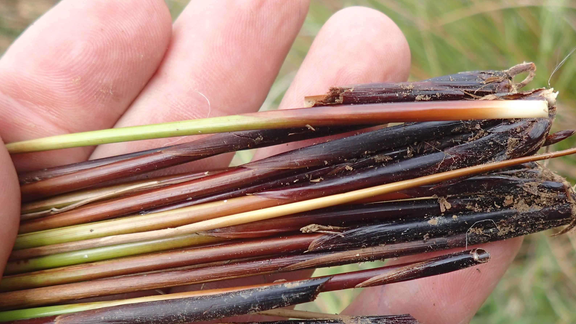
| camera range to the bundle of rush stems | 13.1 cm. |
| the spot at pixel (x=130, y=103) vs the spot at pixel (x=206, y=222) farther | The spot at pixel (x=130, y=103). |
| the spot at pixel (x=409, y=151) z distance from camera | 12.8 cm. |
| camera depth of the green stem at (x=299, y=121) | 12.6 cm. |
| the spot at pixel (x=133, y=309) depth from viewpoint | 12.9 cm. |
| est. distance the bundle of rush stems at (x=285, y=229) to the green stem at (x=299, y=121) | 2.0 cm. |
